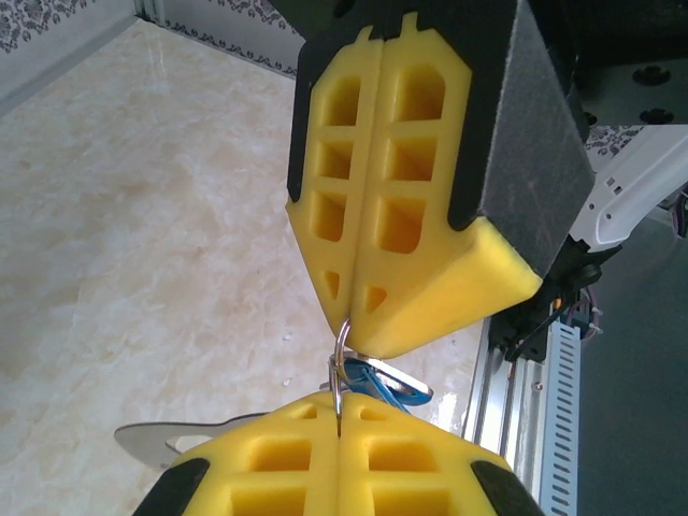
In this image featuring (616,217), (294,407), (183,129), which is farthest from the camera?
(183,129)

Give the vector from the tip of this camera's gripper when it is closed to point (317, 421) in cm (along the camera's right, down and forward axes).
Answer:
(-0.4, -0.5, -1.7)

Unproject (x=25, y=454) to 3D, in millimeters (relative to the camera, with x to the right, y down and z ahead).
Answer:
(-277, 171, 372)

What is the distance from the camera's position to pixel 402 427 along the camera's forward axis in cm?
7.5

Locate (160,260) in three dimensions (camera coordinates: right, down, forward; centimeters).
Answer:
(-20.9, -0.1, 50.0)

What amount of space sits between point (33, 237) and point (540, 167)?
1.853ft

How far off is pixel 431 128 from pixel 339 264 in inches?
1.31

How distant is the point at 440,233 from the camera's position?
0.238ft

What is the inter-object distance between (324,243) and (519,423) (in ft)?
1.543

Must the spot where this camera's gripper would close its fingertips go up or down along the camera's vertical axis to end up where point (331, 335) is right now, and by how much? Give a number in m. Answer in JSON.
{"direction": "down", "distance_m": 0.051}

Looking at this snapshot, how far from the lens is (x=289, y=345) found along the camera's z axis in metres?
0.472

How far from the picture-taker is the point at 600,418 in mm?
492

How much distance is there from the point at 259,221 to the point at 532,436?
1.358 feet

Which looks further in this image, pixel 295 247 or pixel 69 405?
pixel 295 247

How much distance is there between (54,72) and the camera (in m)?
0.641

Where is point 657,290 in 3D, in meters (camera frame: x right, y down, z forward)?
(0.474, 0.043, 0.618)

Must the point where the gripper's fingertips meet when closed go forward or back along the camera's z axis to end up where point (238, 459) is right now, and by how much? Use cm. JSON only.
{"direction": "back", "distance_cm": 2.8}

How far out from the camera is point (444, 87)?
0.074m

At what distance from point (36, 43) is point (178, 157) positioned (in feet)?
0.960

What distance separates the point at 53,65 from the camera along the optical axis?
650mm

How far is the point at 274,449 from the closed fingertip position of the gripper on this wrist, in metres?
0.024

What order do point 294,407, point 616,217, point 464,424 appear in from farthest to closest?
point 464,424, point 616,217, point 294,407

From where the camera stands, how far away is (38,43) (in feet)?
2.066

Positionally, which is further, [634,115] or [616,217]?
[616,217]

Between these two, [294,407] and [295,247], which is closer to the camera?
[294,407]

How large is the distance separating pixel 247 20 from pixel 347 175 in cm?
80.7

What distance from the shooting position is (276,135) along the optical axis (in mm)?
652
